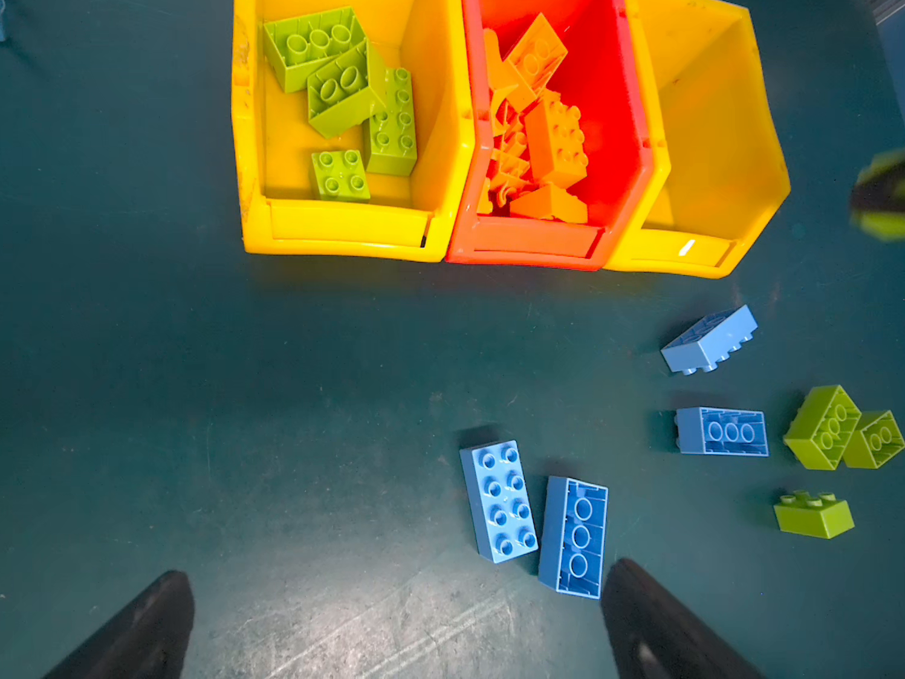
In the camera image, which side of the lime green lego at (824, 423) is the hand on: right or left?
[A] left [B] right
[A] left
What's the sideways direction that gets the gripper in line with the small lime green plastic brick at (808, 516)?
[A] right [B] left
[A] right
